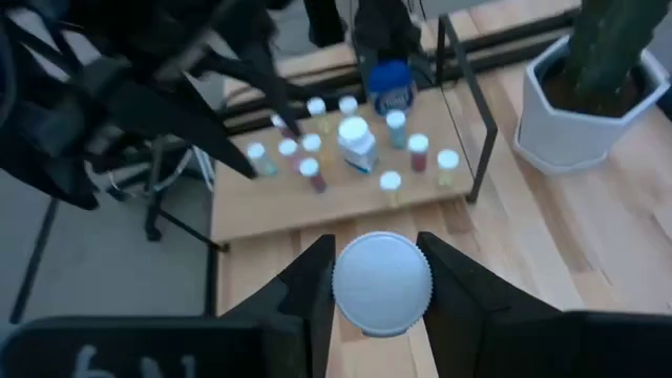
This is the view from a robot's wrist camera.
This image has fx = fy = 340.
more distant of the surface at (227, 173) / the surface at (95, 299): surface at (95, 299)
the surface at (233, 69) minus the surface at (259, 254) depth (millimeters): -330
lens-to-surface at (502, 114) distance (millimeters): 564
